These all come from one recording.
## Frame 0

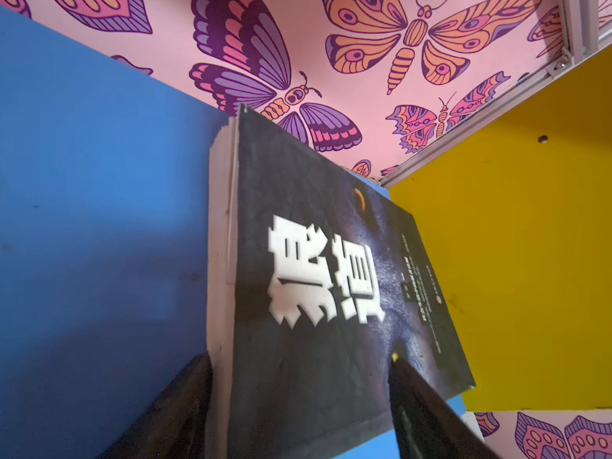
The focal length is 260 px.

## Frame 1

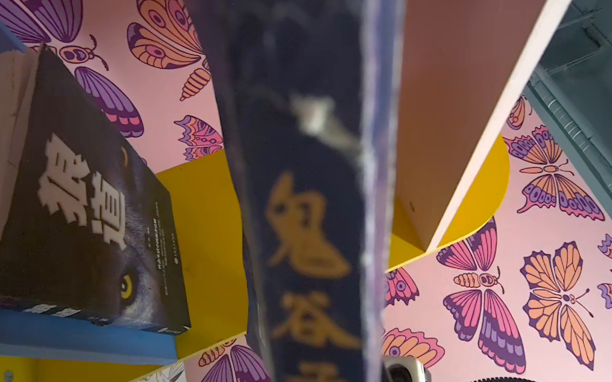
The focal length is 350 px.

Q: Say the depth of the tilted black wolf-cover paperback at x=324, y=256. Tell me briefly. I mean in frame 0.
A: 14.4 centimetres.
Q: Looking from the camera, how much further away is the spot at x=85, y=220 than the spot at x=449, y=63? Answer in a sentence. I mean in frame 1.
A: My estimate is 6.4 centimetres.
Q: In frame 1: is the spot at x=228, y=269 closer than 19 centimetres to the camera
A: Nope.
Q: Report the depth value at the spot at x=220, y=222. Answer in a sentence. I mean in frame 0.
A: The camera is 11.5 centimetres from the spot at x=220, y=222.
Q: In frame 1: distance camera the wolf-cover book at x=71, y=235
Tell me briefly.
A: Depth: 22.8 centimetres.
